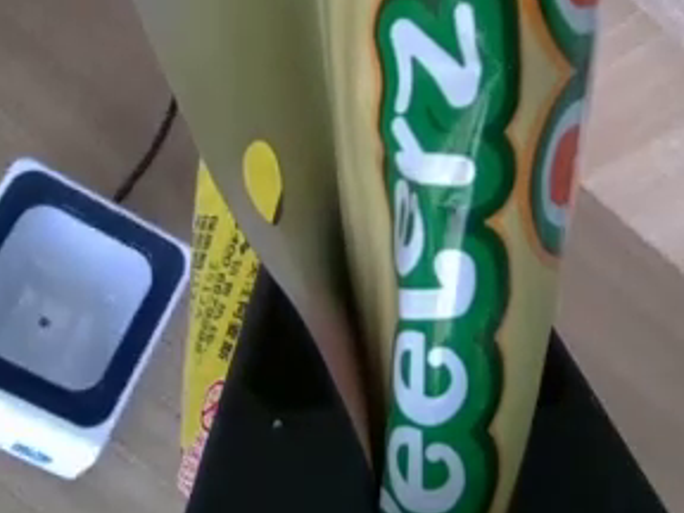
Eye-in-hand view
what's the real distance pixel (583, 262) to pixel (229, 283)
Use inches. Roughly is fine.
Roughly 20 in.
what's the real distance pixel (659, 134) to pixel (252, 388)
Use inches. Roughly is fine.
Roughly 20 in.
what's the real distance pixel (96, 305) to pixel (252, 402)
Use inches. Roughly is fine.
Roughly 11 in.
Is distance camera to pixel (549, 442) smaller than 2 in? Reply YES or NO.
NO.
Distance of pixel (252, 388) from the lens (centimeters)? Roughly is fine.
Roughly 8 cm.
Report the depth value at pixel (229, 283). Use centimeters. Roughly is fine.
Roughly 12 cm.
